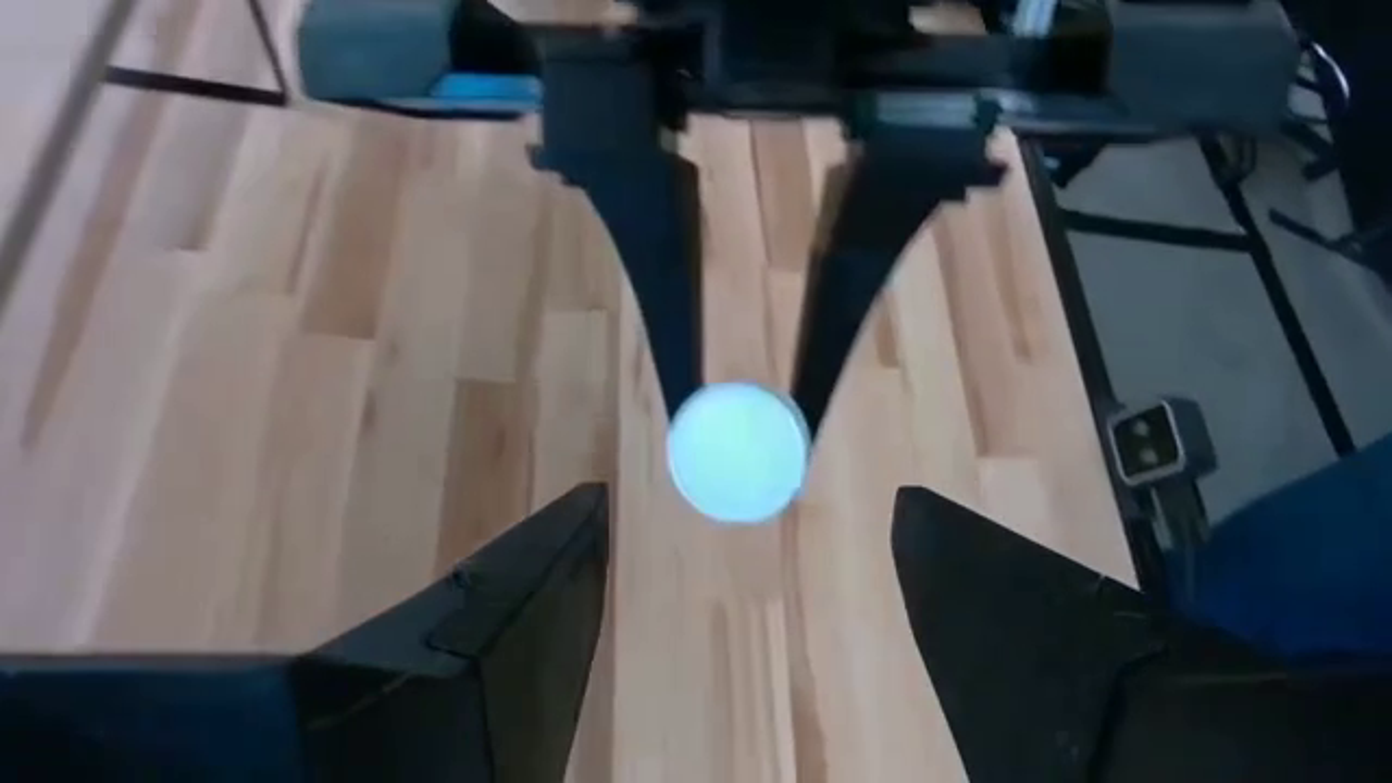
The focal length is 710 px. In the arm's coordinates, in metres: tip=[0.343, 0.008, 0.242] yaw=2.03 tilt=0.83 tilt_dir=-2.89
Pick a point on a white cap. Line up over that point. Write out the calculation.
White cap: pixel (740, 453)
Going straight down, the gripper lands at: (607, 670)
Gap right in the picture ≈ -0.001 m
Gap up in the picture ≈ 0.015 m
Picture right, in the arm's axes = (cos(yaw), sin(yaw)) = (cos(2.03), sin(2.03)) = (-0.443, 0.896)
Picture up, in the arm's axes = (-sin(yaw), cos(yaw)) = (-0.896, -0.443)
Move = gap right · picture right + gap up · picture up = -0.001 · (-0.443, 0.896) + 0.015 · (-0.896, -0.443) = (-0.013, -0.008) m
New position = tip + move = (0.343, 0.008) + (-0.013, -0.008) = (0.330, 0.000) m
Length of the move = √((-0.013)² + (-0.008)²) = 0.015 m
Lined up before moving (within 0.02 m)? 0.015 < 0.02, so yes
